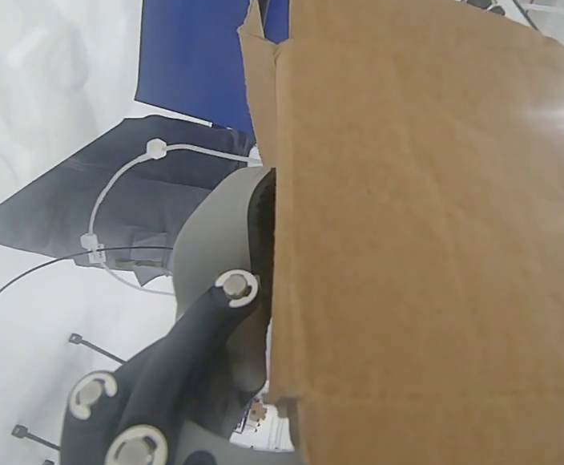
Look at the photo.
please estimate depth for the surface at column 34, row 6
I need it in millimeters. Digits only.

274

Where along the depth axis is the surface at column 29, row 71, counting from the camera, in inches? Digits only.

11.6

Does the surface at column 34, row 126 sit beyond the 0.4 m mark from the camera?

no

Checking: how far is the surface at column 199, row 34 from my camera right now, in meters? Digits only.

0.491

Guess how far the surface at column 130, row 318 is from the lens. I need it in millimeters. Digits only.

2902

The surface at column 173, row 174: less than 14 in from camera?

no

